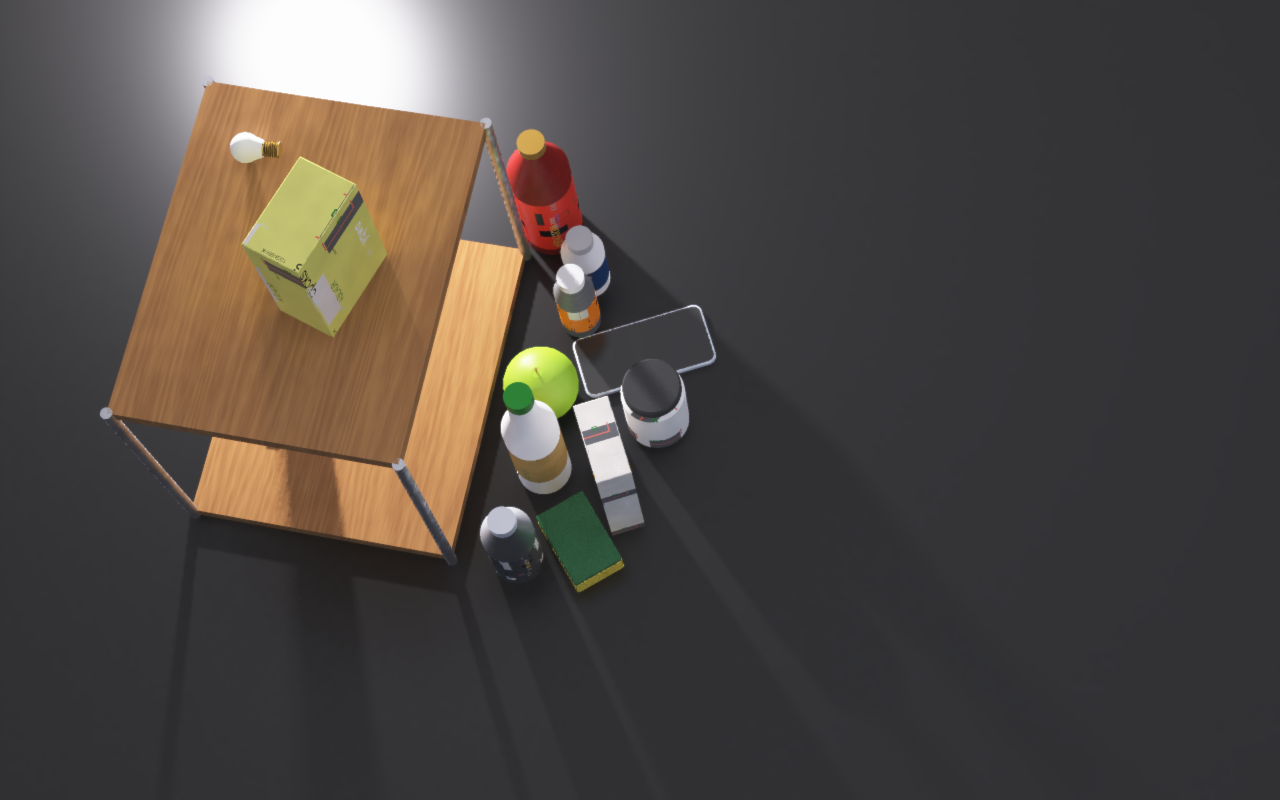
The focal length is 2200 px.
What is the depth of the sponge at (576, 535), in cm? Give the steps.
Real size ≈ 9.5 cm
Edges: (558, 504), (601, 578)
Size in the image = √((601 − 558)² + (578 − 504)²) = 86 px
Depth = focal length × real size ÷ size in the image = 2200 × 9.5 ÷ 86 = 243.0 cm
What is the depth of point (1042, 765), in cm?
228.9
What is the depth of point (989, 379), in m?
2.441
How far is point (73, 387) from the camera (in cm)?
252.4
